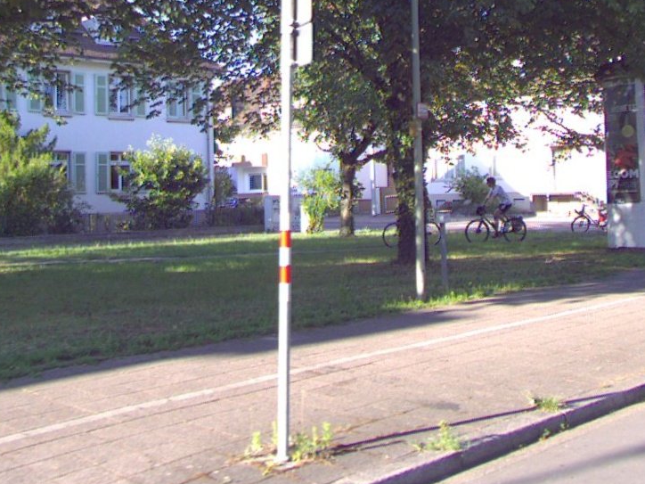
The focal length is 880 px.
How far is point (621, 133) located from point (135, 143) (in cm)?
2446

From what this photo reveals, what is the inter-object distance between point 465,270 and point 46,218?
21.1 meters

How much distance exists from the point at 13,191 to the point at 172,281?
57.7 ft

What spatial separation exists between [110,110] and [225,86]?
19716 mm

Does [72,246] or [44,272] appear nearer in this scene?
[44,272]

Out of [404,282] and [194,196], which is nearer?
[404,282]

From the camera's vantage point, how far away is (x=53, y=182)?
3163cm

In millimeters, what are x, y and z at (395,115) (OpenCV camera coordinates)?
(1374, -2340, 17045)

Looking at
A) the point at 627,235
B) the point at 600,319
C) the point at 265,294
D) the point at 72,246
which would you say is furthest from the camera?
the point at 72,246

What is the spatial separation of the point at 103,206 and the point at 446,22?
25.7 m

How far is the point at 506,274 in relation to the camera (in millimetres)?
14710

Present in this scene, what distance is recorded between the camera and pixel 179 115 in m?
40.7

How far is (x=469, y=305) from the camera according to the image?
36.8 feet

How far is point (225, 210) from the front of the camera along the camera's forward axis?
41.6m

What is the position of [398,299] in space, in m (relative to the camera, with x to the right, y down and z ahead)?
(0.94, 0.68, 11.62)

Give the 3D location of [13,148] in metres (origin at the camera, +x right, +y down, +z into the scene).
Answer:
(-11.77, -3.39, 32.39)

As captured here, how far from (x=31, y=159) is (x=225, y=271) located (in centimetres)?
1685

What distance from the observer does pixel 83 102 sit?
121ft

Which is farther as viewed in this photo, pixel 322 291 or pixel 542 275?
pixel 542 275

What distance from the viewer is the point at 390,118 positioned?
1721 cm

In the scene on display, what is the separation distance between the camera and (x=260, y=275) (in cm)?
1582

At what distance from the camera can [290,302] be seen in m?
11.1

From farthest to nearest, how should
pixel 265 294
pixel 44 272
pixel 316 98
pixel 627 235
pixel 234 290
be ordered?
pixel 316 98 → pixel 627 235 → pixel 44 272 → pixel 234 290 → pixel 265 294
